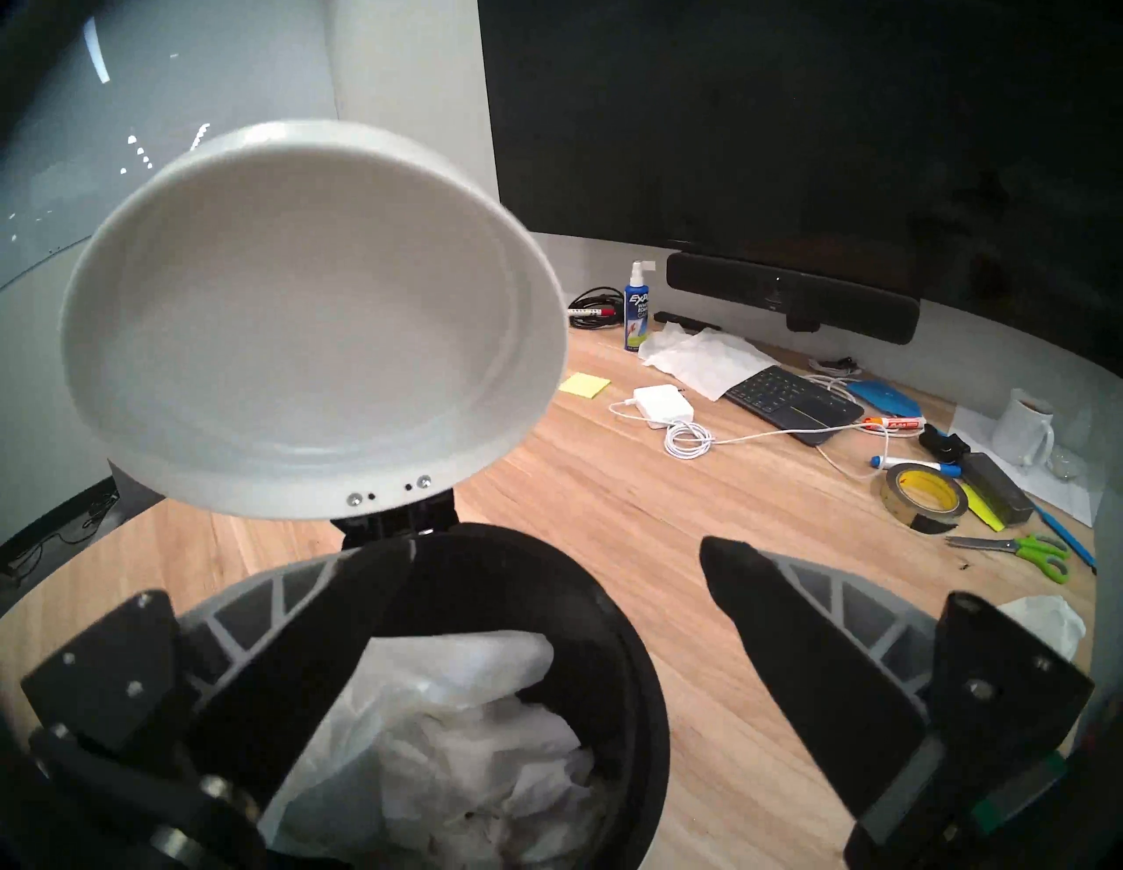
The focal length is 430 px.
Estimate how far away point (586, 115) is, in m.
0.84
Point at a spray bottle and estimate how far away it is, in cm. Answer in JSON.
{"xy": [636, 307], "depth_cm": 88.2}
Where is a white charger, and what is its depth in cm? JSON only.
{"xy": [664, 404], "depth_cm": 69.8}
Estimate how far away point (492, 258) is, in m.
0.15
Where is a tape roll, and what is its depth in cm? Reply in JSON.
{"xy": [923, 495], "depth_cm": 48.5}
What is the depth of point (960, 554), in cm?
42.2
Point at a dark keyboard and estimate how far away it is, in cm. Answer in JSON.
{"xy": [789, 400], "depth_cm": 68.5}
